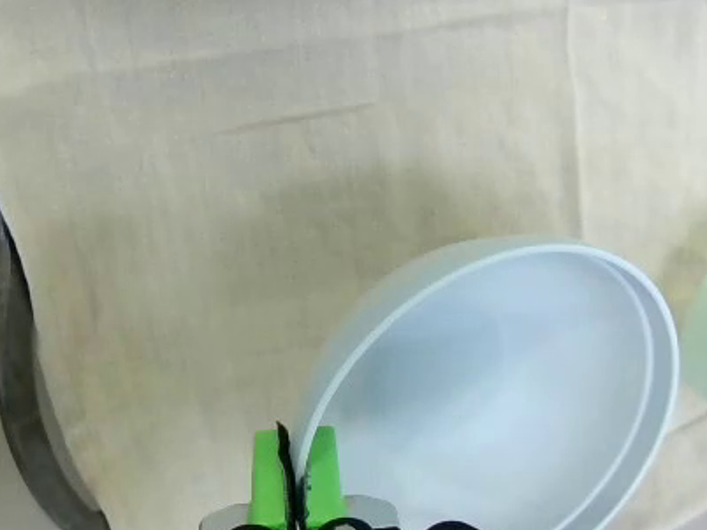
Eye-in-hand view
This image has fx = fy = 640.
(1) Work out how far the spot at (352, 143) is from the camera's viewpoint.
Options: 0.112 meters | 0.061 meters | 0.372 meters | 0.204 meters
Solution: 0.204 meters
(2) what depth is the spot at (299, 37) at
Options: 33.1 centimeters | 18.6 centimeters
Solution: 18.6 centimeters
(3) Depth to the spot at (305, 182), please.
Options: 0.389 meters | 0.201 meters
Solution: 0.201 meters
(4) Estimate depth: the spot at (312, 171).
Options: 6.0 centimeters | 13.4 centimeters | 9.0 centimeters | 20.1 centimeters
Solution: 20.1 centimeters
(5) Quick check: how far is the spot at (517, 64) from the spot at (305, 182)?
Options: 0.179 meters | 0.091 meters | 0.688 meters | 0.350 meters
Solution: 0.091 meters
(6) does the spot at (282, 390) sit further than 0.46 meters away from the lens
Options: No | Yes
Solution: No
